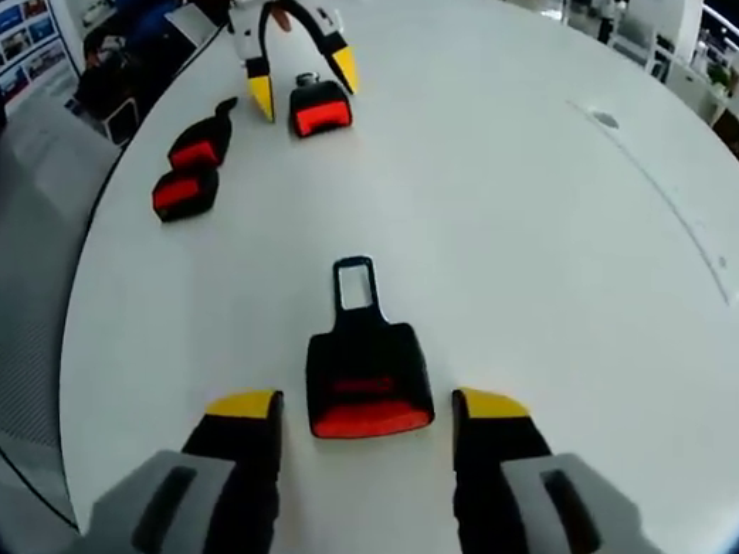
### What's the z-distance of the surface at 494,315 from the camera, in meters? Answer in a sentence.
The estimated depth of the surface at 494,315 from the camera is 0.147 meters.

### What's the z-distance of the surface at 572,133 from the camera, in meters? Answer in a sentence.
The estimated depth of the surface at 572,133 from the camera is 0.223 meters.

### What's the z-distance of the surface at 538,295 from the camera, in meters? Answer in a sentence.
The estimated depth of the surface at 538,295 from the camera is 0.149 meters.

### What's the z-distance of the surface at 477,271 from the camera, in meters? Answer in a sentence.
The estimated depth of the surface at 477,271 from the camera is 0.161 meters.

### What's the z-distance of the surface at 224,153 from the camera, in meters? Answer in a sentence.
The estimated depth of the surface at 224,153 from the camera is 0.234 meters.

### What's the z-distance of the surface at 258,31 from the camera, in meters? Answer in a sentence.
The estimated depth of the surface at 258,31 from the camera is 0.195 meters.

